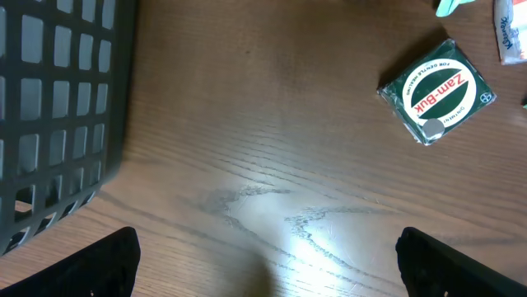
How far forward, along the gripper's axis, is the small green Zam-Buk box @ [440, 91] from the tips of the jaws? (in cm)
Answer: Approx. 14.3 cm.
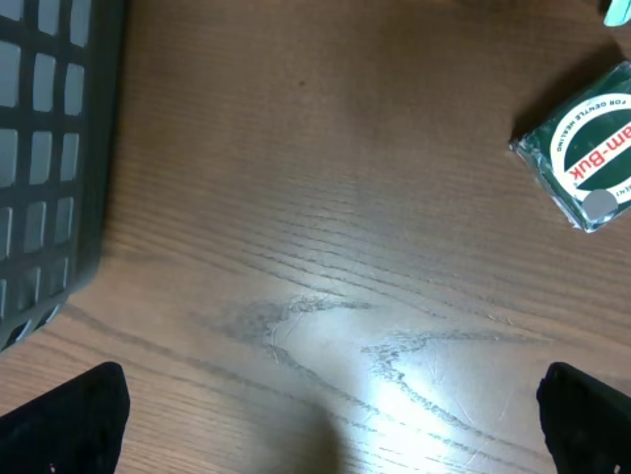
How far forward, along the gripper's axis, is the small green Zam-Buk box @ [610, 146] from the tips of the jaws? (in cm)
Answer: Approx. 14.2 cm.
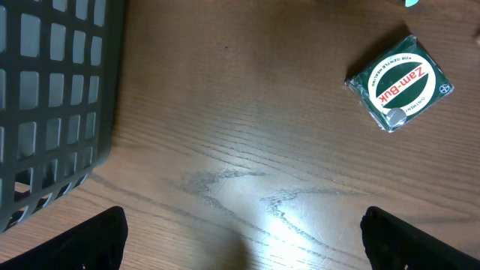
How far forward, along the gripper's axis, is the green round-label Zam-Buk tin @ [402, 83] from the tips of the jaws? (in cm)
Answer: Approx. 14.3 cm.
